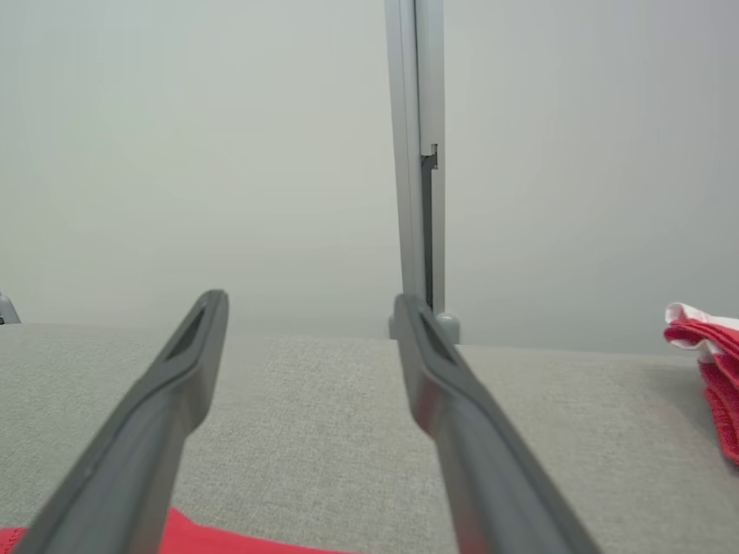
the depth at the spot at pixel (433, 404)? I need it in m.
0.084 m
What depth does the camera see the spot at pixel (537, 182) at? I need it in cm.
59.3 cm
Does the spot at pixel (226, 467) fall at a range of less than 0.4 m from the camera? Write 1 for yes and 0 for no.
1
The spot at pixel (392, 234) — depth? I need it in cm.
66.3 cm
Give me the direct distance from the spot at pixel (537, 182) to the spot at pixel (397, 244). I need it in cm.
20.7 cm
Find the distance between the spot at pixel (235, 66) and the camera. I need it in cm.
60.7 cm
